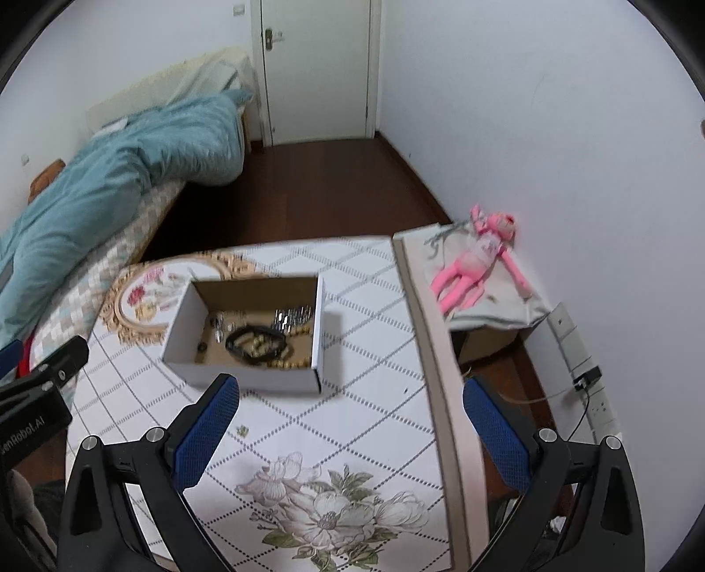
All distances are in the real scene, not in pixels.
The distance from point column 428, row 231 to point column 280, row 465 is 777 mm.
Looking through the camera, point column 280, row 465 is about 243 mm away.
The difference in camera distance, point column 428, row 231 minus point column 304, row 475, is 591 mm.
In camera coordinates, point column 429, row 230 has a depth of 833 mm.
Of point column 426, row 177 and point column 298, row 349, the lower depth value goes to point column 298, row 349.
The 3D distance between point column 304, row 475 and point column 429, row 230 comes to 780 mm.
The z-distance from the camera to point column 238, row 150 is 1207 mm.
